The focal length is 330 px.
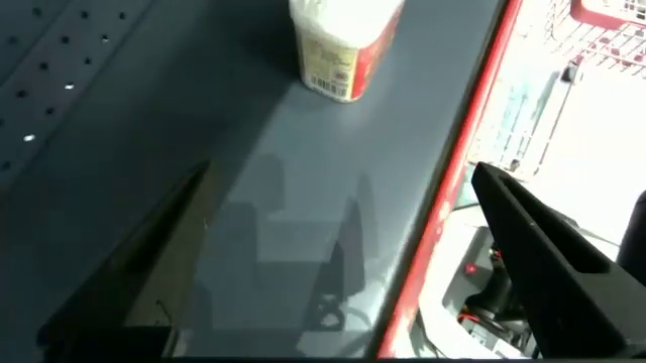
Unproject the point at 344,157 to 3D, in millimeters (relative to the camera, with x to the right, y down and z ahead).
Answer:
(19, -22, 264)

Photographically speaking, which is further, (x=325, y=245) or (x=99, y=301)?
(x=325, y=245)

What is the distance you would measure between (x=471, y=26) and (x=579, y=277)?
27.2 centimetres

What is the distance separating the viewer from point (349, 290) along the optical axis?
23.5 cm

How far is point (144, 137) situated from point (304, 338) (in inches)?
8.10

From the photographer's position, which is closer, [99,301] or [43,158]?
[99,301]

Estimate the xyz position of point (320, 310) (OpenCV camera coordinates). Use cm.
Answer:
(0.0, 8.7, 23.2)

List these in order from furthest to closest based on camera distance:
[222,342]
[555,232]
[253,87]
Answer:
[253,87] → [222,342] → [555,232]

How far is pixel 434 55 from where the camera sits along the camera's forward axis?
280 millimetres

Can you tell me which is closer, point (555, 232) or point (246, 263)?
point (555, 232)

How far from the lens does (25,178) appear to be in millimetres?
265

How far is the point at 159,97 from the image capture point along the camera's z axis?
28.9cm

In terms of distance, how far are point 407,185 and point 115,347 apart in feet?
0.730

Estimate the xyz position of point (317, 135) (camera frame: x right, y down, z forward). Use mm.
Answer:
(-2, -41, 271)

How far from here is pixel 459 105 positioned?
27.0 centimetres

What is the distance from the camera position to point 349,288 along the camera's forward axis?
0.235m

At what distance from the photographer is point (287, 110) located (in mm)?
280

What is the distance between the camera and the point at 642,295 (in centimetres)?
7.2

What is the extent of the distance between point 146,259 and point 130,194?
0.681 ft

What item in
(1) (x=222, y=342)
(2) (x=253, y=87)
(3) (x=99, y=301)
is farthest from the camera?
(2) (x=253, y=87)

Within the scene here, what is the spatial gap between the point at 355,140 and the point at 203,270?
153mm

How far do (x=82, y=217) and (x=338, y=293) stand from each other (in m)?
0.208

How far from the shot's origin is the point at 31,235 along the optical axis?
0.256 metres
